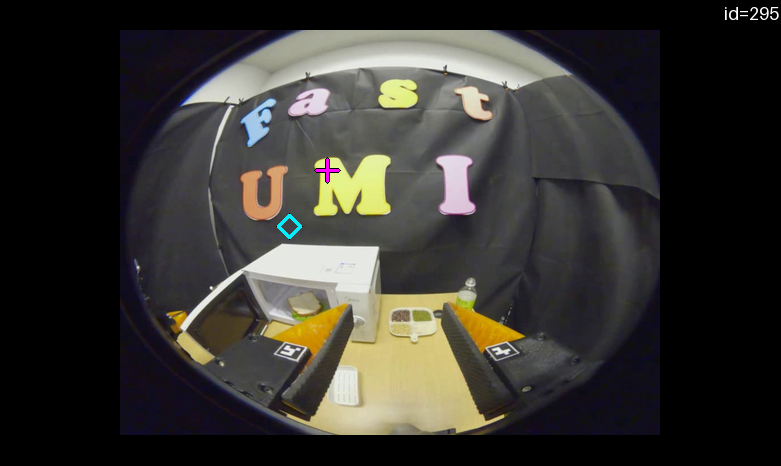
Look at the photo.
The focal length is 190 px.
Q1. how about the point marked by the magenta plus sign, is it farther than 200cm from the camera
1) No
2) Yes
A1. 1

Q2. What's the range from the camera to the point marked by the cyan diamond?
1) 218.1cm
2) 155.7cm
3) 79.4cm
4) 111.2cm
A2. 3

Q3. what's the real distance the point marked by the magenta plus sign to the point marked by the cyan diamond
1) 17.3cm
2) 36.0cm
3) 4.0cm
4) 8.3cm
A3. 2

